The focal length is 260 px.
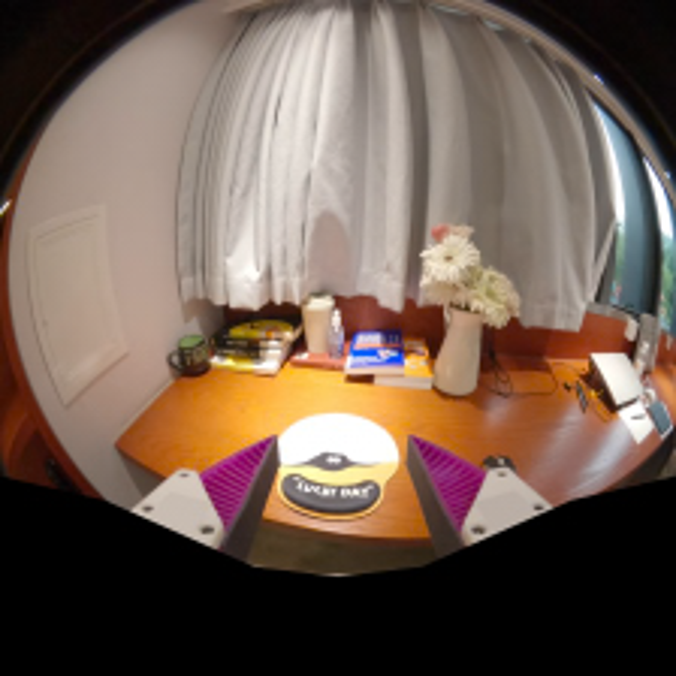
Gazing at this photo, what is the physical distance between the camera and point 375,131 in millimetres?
542

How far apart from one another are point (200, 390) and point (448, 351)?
0.638 m

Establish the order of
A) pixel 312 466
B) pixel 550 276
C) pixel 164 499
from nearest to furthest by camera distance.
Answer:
pixel 164 499, pixel 312 466, pixel 550 276

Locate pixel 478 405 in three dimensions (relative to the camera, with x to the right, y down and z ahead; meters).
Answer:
(0.340, 0.167, 0.564)

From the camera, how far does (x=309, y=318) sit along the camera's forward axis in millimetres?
711

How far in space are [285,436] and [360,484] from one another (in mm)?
186

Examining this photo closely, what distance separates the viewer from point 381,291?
640 millimetres

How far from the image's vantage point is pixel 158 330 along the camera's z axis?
586 millimetres

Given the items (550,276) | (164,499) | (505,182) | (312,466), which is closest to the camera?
(164,499)

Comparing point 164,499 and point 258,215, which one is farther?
point 258,215

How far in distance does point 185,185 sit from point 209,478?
755mm

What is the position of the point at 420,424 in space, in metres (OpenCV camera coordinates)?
(0.176, 0.186, 0.526)

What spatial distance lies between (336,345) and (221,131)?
683 mm

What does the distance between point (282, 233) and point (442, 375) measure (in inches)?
20.29

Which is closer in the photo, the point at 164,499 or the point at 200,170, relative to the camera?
the point at 164,499

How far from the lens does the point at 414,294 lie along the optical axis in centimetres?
69.5

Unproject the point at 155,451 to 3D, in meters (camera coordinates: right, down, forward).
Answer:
(-0.387, 0.240, 0.415)

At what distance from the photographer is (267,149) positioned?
482mm

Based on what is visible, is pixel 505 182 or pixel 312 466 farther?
pixel 505 182

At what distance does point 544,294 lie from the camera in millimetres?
532

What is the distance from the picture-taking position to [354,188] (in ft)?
1.957

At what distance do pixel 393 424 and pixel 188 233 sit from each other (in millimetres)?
721

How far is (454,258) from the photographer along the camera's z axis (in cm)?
47.1
